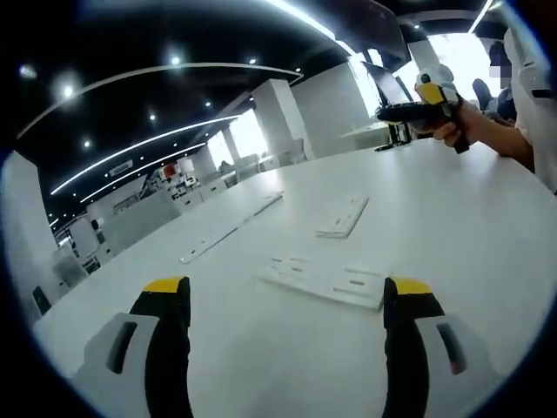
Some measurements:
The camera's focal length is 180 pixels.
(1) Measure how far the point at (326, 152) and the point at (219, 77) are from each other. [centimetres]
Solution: roughly 341.6 cm
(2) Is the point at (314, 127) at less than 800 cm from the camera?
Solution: yes
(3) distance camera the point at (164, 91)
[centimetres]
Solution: Somewhere near 240.6 cm.
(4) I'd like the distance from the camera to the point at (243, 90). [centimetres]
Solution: I'd estimate 402.3 cm.
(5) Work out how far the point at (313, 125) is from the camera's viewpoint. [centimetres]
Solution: Looks like 488.3 cm.
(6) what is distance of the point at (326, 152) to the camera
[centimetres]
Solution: 496.3 cm from the camera.
